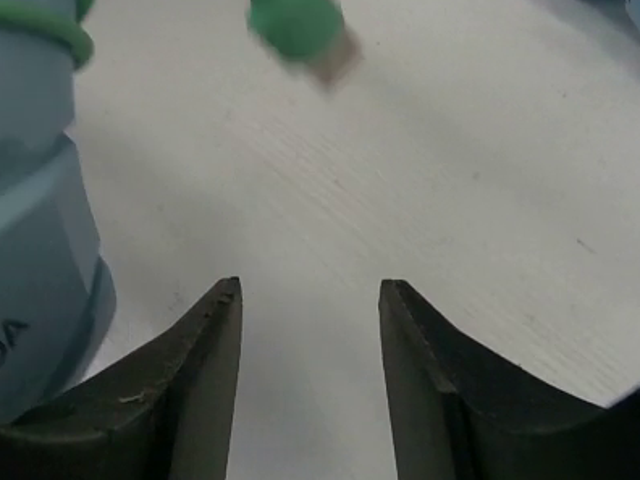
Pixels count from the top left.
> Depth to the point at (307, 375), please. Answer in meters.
0.315
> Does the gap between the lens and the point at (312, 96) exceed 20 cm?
Yes
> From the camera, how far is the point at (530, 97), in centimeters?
32.9
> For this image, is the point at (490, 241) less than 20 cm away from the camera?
No
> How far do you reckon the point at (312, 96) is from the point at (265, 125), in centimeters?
3.1
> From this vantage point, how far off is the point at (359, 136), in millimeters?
343
